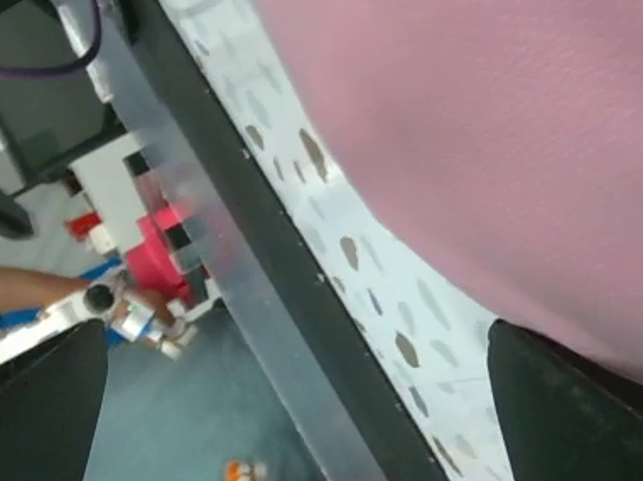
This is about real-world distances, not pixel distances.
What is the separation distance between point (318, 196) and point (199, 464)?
2.769 ft

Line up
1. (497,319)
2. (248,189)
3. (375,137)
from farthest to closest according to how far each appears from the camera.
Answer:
(248,189), (497,319), (375,137)

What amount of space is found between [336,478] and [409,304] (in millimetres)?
487

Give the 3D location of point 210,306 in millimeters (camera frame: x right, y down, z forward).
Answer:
(-200, 118, 1182)

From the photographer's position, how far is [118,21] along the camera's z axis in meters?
0.389

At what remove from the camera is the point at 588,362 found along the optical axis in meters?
0.112

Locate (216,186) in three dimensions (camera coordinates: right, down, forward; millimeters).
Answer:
(-64, -33, 406)

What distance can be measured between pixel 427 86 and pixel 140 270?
1.046 metres

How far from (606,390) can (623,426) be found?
11mm

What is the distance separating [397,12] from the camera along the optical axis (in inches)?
3.38

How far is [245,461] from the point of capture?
39.32 inches

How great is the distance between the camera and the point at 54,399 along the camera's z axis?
115 millimetres

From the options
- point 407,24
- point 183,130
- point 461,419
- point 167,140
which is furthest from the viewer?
point 167,140

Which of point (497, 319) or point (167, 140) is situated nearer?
point (497, 319)

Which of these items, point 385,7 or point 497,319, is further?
point 497,319

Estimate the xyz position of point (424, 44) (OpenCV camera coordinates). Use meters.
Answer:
(0.013, -0.025, 0.085)

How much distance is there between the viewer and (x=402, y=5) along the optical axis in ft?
0.276

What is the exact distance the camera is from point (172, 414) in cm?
100.0

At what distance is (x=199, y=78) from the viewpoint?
315 mm

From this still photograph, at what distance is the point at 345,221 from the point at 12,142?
159.5cm

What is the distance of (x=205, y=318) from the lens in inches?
44.98

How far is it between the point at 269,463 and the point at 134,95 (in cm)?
64.2

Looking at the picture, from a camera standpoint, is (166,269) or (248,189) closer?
(248,189)
